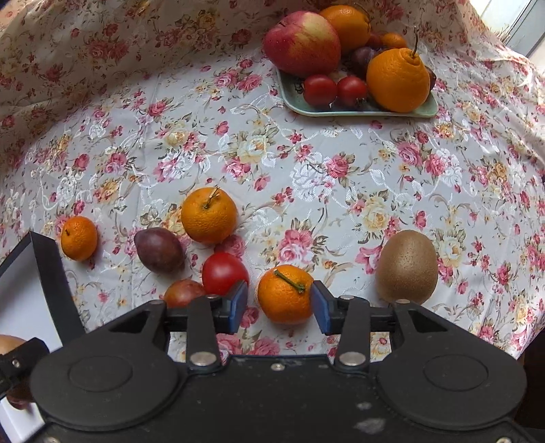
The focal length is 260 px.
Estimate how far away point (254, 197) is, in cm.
21.1
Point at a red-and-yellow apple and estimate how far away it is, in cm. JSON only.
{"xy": [303, 45], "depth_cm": 18.9}
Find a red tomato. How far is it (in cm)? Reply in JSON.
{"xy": [224, 270], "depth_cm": 17.0}
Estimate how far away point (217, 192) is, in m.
0.176
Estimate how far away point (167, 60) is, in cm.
25.0
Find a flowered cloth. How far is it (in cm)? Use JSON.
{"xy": [129, 105], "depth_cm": 24.0}
